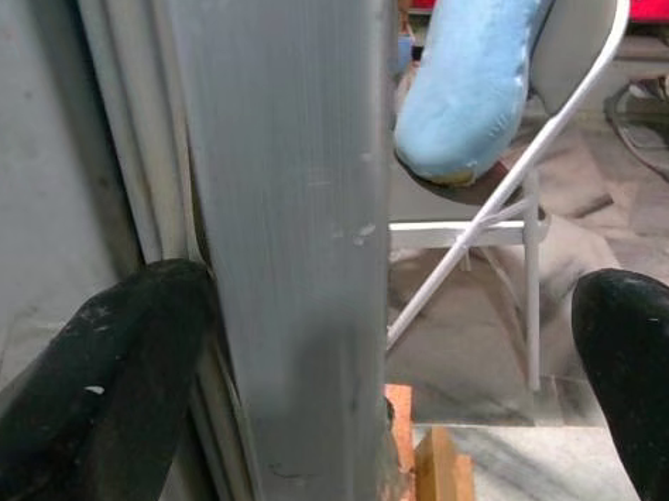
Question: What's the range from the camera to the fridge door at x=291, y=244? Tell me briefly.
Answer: That's 95 mm.

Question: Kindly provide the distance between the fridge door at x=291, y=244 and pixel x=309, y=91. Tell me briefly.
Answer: I get 25 mm.

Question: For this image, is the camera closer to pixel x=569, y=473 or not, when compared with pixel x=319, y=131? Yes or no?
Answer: No

